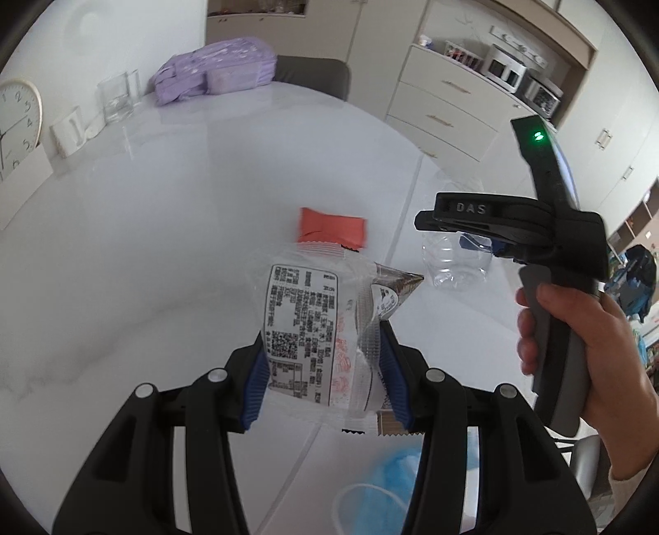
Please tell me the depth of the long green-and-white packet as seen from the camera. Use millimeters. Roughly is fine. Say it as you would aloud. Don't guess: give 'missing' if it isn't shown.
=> missing
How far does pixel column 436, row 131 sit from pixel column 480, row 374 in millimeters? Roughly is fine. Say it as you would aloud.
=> one thousand eight hundred forty-eight millimetres
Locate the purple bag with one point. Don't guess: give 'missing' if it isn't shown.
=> column 214, row 69
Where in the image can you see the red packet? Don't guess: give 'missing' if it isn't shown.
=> column 333, row 227
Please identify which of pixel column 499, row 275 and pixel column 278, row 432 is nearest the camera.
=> pixel column 278, row 432
